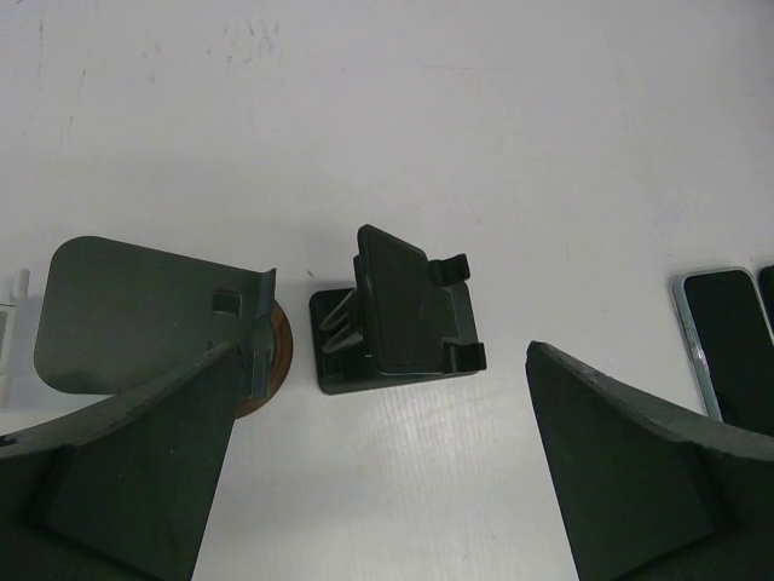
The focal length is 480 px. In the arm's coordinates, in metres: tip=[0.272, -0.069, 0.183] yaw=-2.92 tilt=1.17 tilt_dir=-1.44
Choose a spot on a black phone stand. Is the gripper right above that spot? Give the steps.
Black phone stand: at (396, 329)
Spot straight below the gripper: (334, 394)
Gap right in the image ~ 0.017 m
Gap up in the image ~ 0.021 m
Image right, in the arm's axes = (cos(yaw), sin(yaw)) = (cos(-2.92), sin(-2.92)) = (-0.976, -0.220)
Image up, in the arm's axes = (-sin(yaw), cos(yaw)) = (0.220, -0.976)
Move = gap right * image right + gap up * image up = 0.017 * (-0.976, -0.220) + 0.021 * (0.220, -0.976) = (-0.012, -0.024) m
New position = tip + move = (0.272, -0.069) + (-0.012, -0.024) = (0.260, -0.093) m
Distance to move = sqrt((-0.012)**2 + (-0.024)**2) = 0.027 m
Lined up (within 0.02 m)? 0.027 >= 0.02, so no
